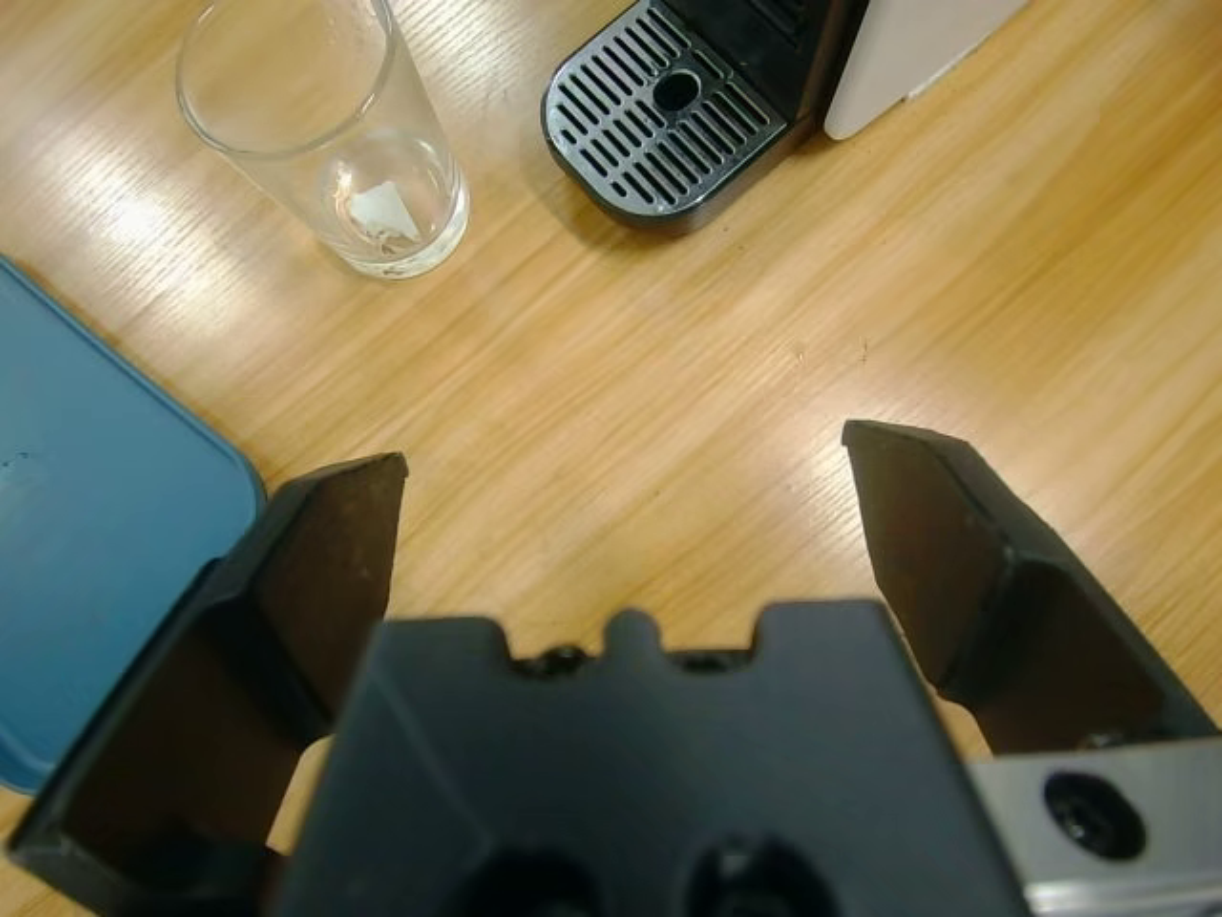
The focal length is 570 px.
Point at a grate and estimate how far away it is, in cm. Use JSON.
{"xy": [652, 115], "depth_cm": 22.4}
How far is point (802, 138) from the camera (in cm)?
24.4
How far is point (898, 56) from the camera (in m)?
0.207
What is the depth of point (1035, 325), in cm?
23.3
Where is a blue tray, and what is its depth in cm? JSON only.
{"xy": [125, 495], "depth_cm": 24.2}
